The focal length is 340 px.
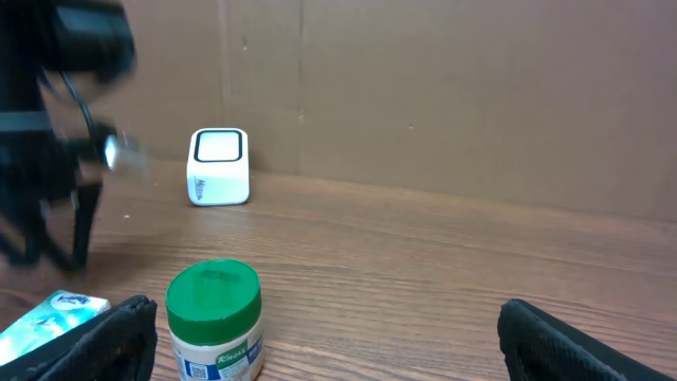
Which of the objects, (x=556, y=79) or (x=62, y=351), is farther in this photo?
(x=556, y=79)

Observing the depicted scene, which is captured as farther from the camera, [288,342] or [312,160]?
[312,160]

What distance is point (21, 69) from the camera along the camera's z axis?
0.822ft

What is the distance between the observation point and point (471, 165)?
59.3cm

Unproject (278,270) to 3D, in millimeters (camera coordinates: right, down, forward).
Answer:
(-66, 95, 401)

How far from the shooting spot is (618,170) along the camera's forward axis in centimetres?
55.3

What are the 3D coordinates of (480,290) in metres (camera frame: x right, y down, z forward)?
(0.167, 0.116, 0.392)

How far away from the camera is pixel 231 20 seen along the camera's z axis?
571 millimetres

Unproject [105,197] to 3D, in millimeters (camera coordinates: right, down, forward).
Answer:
(-361, 13, 533)

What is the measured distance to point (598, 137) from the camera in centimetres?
53.8

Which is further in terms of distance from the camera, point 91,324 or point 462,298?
point 462,298

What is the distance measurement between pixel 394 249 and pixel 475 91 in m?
0.291

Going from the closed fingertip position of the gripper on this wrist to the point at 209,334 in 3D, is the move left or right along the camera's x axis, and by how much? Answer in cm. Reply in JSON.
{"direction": "left", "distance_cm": 8.2}

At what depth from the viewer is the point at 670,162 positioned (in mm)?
534

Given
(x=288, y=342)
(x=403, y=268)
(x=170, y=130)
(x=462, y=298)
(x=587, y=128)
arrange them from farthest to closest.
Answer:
(x=170, y=130)
(x=587, y=128)
(x=403, y=268)
(x=462, y=298)
(x=288, y=342)

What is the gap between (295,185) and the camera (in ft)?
2.022

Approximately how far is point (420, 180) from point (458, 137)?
0.327 feet

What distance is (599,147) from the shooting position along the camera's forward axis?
0.543 m

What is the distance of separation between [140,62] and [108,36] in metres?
0.402

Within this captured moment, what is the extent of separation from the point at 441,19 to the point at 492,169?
0.260 meters

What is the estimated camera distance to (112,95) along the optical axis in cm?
67.2

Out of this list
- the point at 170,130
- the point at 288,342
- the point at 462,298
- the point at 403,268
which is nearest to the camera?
the point at 288,342

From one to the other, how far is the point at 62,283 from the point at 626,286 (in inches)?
25.44

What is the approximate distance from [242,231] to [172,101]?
1.118 ft

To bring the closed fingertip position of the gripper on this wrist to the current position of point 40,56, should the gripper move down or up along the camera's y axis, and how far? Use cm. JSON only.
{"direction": "up", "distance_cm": 13.8}

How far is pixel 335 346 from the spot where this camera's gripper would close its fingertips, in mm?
240

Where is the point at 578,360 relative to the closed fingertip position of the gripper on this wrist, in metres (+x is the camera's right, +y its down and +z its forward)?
(0.047, -0.002, -0.029)
